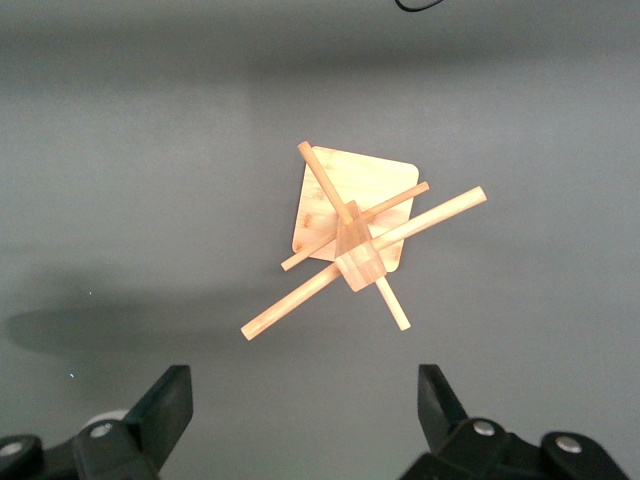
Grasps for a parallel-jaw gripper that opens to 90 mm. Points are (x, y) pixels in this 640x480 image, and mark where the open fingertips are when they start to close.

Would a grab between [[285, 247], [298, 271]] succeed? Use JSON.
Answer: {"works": true}

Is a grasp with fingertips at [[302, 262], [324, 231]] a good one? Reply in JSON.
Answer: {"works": false, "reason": "finger_hits_object"}

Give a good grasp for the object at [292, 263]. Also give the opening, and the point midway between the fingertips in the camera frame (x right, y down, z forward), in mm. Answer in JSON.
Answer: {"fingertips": [[300, 231], [321, 266]], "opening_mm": 52, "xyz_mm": [-14, 10, 485]}

